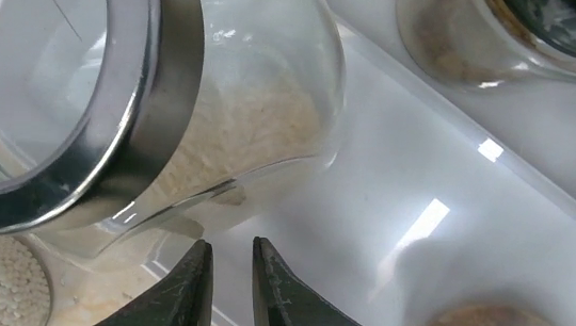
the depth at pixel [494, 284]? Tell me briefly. From where the picture was taken, pixel [494, 284] is about 0.19 metres away.
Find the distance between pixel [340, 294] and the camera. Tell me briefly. The camera sees pixel [340, 294] at a depth of 0.19 metres.
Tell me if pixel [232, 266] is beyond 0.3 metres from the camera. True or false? False.
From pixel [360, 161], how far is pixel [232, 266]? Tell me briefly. Measured point to point, pixel [360, 161] and pixel [232, 266] are 0.07 metres apart.
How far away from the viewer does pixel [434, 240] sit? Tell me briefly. From the lens, pixel [434, 240] is about 0.19 metres away.
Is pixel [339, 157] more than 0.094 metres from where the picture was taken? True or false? True.
